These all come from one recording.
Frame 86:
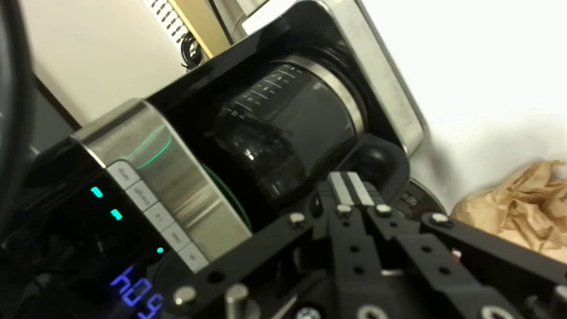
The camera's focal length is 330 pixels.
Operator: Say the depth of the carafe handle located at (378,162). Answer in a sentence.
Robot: The depth of the carafe handle located at (378,162) is 28.7 centimetres.
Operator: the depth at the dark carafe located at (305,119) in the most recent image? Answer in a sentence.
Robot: In camera coordinates, the dark carafe located at (305,119) in the most recent image has a depth of 27.4 centimetres.
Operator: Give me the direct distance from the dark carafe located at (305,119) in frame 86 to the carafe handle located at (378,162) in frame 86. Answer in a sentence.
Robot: Measured point to point, the dark carafe located at (305,119) in frame 86 and the carafe handle located at (378,162) in frame 86 are 7.5 centimetres apart.
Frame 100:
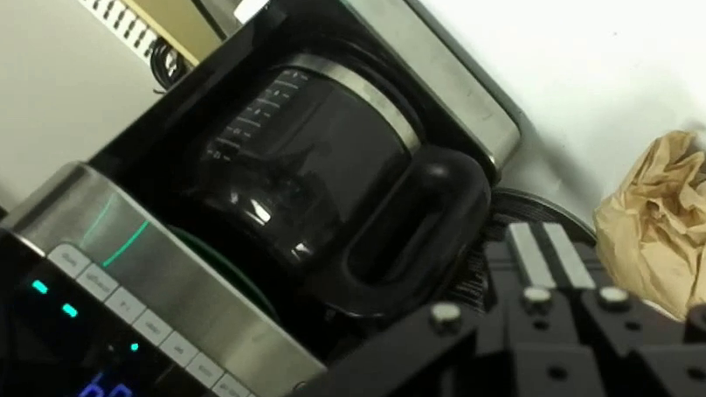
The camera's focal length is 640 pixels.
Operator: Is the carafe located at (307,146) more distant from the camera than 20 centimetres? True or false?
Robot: true
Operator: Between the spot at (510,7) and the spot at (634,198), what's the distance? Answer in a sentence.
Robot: The estimated distance from the spot at (634,198) to the spot at (510,7) is 14.0 centimetres.
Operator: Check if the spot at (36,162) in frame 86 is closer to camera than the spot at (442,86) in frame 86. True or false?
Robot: true
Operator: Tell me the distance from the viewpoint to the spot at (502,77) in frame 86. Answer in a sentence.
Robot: The picture puts the spot at (502,77) in frame 86 at a depth of 28.2 centimetres.
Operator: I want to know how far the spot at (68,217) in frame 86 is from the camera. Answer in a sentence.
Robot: Seen from the camera, the spot at (68,217) in frame 86 lies at a depth of 17.3 centimetres.
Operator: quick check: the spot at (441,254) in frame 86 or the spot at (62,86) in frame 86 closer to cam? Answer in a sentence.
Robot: Weighing the spot at (441,254) in frame 86 against the spot at (62,86) in frame 86 for camera distance, the nearer is the spot at (441,254) in frame 86.
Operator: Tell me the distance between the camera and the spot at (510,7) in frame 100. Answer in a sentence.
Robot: Seen from the camera, the spot at (510,7) in frame 100 lies at a depth of 39.2 centimetres.
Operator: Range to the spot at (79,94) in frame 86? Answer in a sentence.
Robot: From where the picture was taken, the spot at (79,94) in frame 86 is about 50.9 centimetres away.
